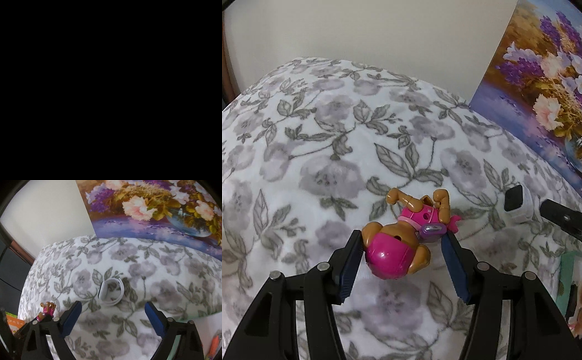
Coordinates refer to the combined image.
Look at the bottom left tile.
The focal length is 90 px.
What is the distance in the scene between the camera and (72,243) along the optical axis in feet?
1.033

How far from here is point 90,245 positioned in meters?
0.274

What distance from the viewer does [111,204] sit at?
164mm

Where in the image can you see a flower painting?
[152, 207]

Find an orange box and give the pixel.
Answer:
(15, 325)

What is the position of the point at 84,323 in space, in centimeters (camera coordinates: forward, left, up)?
(16.7, 6.4, -10.4)

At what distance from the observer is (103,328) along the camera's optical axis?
154mm

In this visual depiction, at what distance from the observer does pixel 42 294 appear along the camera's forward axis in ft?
0.797

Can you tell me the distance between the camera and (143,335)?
0.129 metres

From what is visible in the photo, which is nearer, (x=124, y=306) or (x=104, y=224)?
(x=124, y=306)

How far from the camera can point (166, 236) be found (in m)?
0.190

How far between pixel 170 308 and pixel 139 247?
0.171 m

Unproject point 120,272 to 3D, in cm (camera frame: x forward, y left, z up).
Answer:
(19.9, -1.8, 1.2)

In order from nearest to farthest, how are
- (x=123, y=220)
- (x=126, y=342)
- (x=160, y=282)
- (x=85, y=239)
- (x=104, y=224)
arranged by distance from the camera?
(x=126, y=342) → (x=160, y=282) → (x=123, y=220) → (x=104, y=224) → (x=85, y=239)

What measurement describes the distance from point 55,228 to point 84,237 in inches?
7.74

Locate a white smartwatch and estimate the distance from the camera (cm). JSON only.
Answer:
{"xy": [111, 293], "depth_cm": 18.3}

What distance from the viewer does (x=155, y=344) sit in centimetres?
11.3

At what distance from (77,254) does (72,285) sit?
4.34 inches

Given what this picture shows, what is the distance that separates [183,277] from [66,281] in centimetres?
31.6

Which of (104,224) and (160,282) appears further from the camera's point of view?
(104,224)
